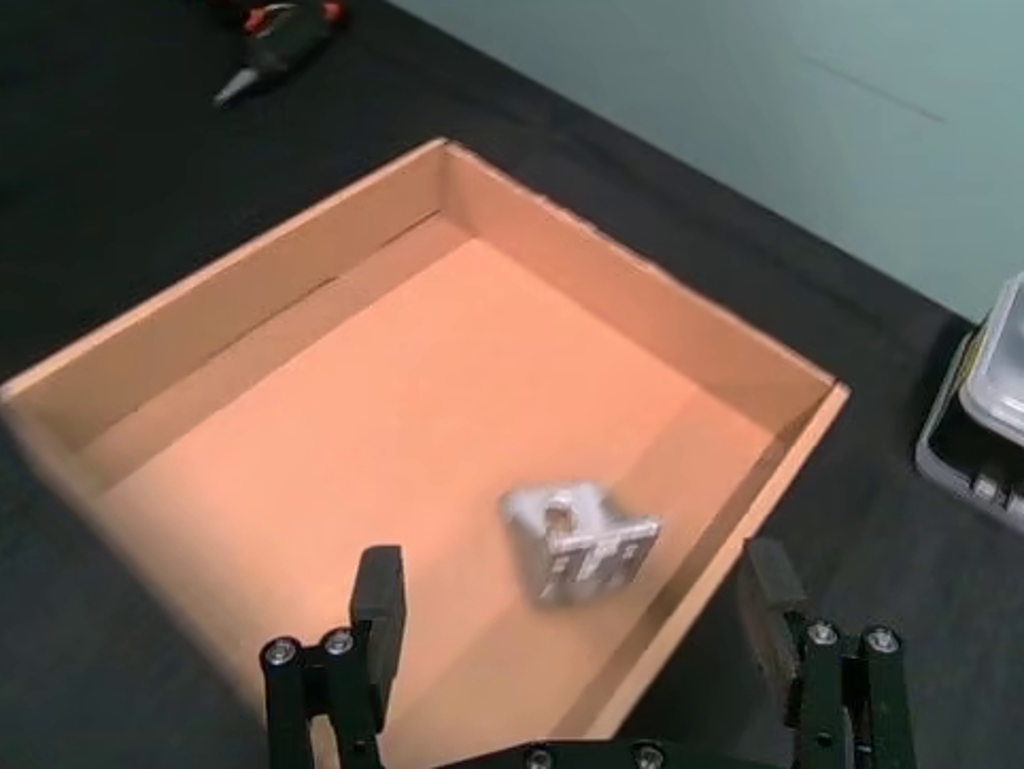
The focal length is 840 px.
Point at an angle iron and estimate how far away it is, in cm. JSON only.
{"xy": [578, 540], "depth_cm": 23.9}
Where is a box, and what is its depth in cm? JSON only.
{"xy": [215, 338], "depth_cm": 31.7}
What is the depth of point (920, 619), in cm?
28.4
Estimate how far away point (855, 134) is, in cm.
67.1
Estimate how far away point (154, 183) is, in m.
0.39
